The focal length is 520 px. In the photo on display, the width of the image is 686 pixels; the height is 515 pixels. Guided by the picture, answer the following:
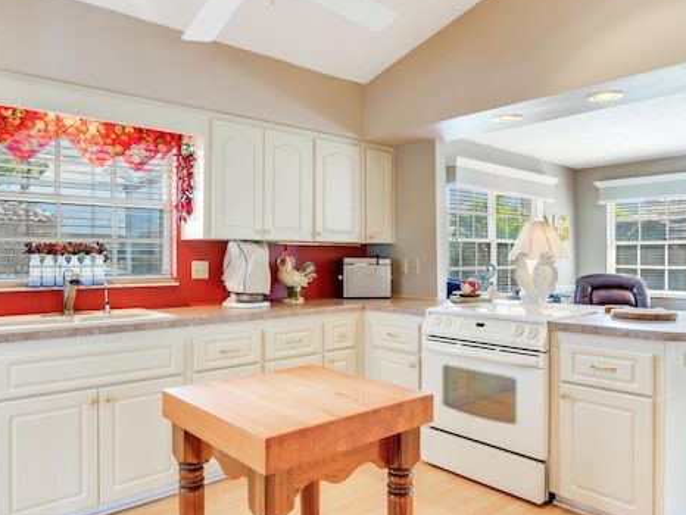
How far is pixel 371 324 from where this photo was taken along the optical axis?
3.56m

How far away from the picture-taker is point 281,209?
11.5 feet

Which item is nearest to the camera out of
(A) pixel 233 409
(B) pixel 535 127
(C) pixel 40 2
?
(A) pixel 233 409

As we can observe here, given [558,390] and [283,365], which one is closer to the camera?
[558,390]

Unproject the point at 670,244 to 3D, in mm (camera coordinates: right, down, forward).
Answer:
(4020, -154, 6405)

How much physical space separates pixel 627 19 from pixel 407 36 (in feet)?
4.41

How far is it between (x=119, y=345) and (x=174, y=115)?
4.43 feet

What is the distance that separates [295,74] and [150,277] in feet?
5.40

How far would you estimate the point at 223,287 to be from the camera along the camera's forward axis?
3.54 meters

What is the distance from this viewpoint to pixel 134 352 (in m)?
2.61

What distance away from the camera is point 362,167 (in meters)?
3.99

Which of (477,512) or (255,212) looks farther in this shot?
(255,212)

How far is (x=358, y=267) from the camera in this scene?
399 centimetres

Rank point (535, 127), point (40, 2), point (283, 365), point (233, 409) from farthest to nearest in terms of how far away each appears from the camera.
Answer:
point (535, 127) → point (283, 365) → point (40, 2) → point (233, 409)

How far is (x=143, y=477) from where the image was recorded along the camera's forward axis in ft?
8.63

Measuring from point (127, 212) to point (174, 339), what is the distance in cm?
97

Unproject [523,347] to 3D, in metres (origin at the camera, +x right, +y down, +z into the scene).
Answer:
(0.92, 0.46, 2.66)

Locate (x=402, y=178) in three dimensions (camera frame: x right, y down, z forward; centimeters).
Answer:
(47, -62, 414)

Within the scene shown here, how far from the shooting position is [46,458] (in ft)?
7.70

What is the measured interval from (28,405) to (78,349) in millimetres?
301

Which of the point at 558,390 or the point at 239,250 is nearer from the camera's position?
the point at 558,390

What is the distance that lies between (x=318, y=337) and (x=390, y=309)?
501mm

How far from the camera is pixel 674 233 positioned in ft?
20.9
